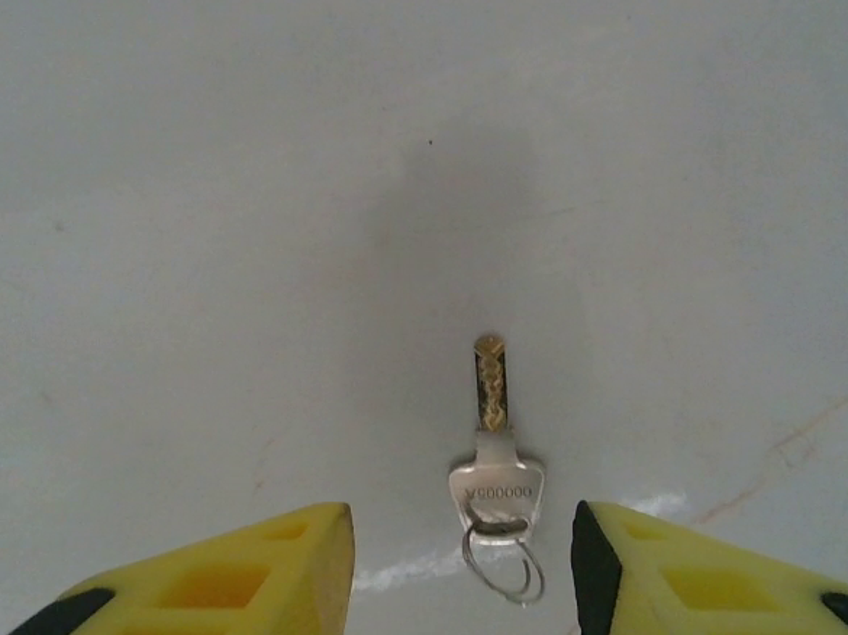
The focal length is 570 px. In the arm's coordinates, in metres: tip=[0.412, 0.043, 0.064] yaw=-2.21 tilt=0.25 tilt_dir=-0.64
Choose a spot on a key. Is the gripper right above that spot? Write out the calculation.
Key: at (493, 431)
Where the gripper would land: (465, 425)
Error right in the image ≈ 0.006 m
Error up in the image ≈ -0.002 m
Image right, in the arm's axes = (cos(yaw), sin(yaw)) = (cos(-2.21), sin(-2.21)) = (-0.597, -0.803)
Image up, in the arm's axes = (-sin(yaw), cos(yaw)) = (0.803, -0.597)
Move = error right · image right + error up · image up = 0.006 · (-0.597, -0.803) + (-0.002) · (0.803, -0.597) = (-0.005, -0.004) m
Goal = tip + move = (0.412, 0.043) + (-0.005, -0.004) = (0.407, 0.039) m
Distance to move = √((-0.005)² + (-0.004)²) = 0.006 m
Lined up (within 0.02 m)? 0.006 < 0.02, so yes
